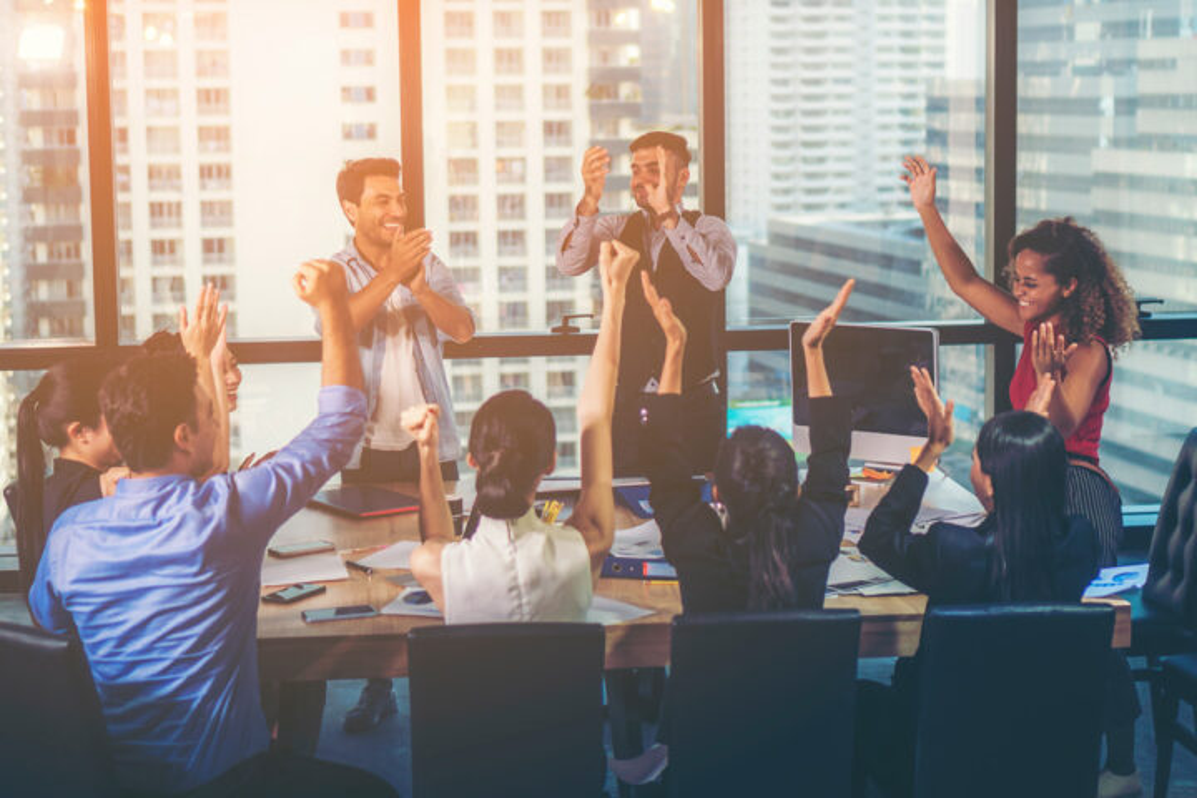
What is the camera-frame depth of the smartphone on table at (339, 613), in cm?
266.8
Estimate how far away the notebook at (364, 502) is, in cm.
361.5
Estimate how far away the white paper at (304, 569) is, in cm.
299.2
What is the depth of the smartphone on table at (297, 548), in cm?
317.2
